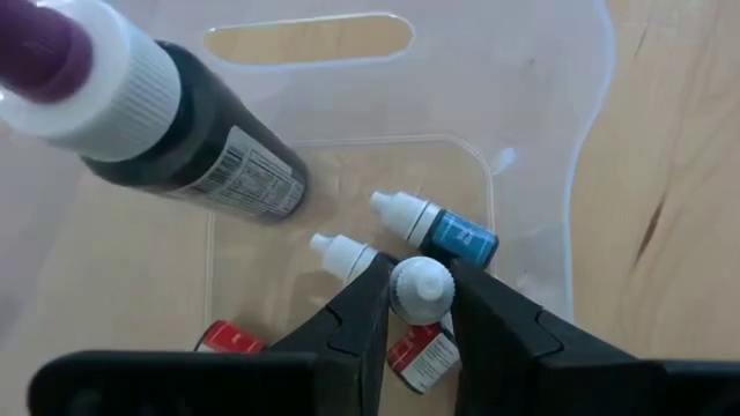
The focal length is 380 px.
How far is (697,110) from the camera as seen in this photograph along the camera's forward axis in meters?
0.149

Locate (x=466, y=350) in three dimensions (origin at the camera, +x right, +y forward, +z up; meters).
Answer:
(0.022, 0.089, -0.033)

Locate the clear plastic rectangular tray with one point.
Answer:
[544,151]

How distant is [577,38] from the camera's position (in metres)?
0.157

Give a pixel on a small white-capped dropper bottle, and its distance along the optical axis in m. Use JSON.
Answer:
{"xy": [419, 287], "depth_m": 0.094}

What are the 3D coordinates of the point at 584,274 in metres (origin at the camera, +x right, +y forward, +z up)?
(0.083, 0.146, -0.025)

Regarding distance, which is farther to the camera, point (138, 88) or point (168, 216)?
point (168, 216)

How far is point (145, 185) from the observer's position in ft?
0.271

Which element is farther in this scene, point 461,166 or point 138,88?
point 461,166

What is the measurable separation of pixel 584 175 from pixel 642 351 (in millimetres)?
71

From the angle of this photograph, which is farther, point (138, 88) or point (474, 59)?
point (474, 59)

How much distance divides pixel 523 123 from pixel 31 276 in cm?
22.8

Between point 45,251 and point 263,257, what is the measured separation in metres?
0.103

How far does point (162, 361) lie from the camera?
0.035 metres

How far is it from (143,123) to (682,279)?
18.3 cm

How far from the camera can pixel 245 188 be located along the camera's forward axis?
0.109 metres

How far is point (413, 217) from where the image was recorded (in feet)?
0.459

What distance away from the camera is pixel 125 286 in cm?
16.4

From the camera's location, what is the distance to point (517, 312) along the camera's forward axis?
0.234 ft
